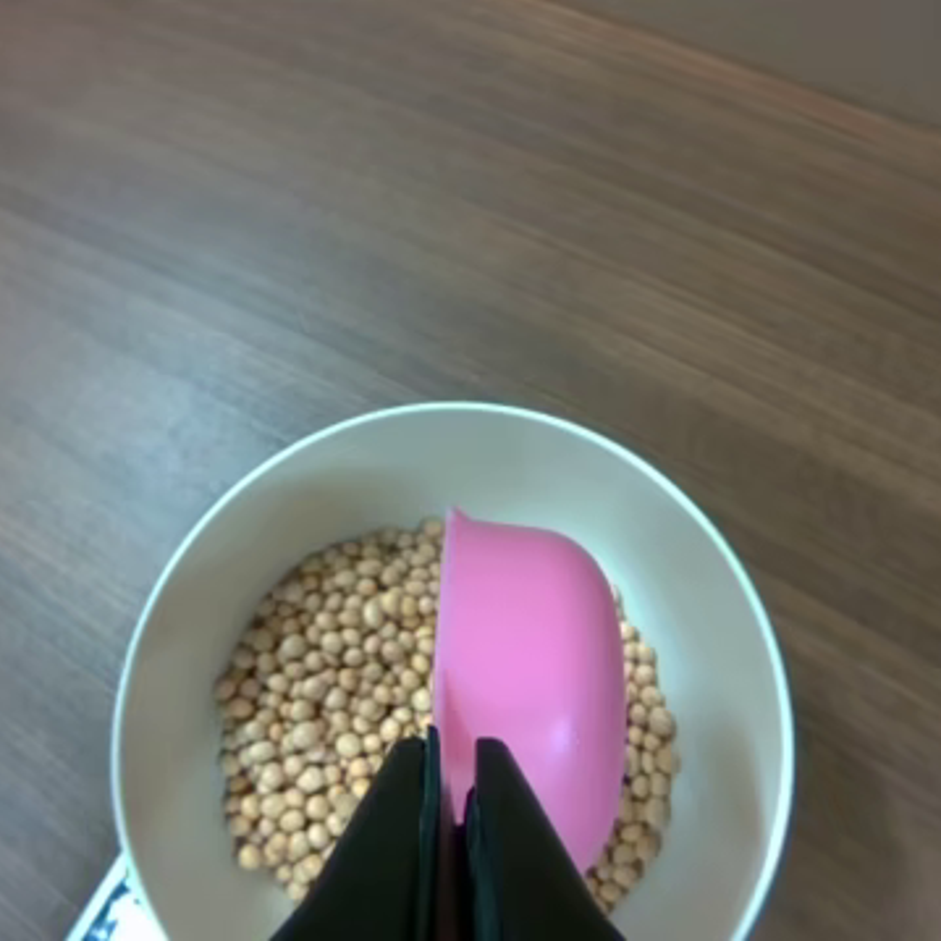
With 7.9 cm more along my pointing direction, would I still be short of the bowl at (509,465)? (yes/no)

yes

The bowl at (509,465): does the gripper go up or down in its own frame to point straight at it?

down

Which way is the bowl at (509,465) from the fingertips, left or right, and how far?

right 1.6 cm

